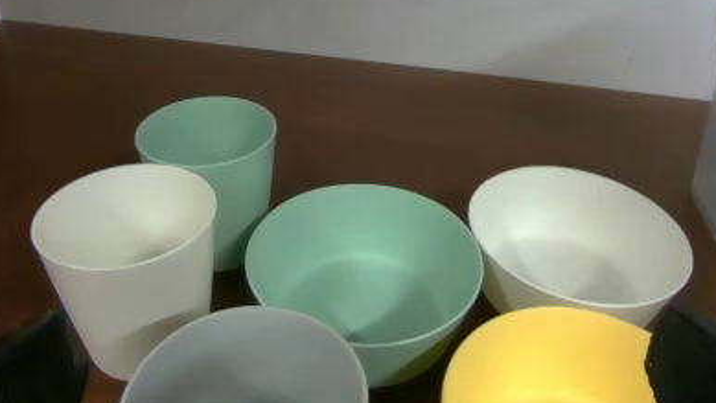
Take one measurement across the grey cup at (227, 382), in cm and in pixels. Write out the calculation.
Real size ≈ 7.6 cm
Opposite edges: (129, 382), (365, 382)
Size in the image = 365 - 129 = 236 px
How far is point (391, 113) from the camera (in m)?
0.547
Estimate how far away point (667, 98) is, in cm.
60.0
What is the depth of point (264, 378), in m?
0.226
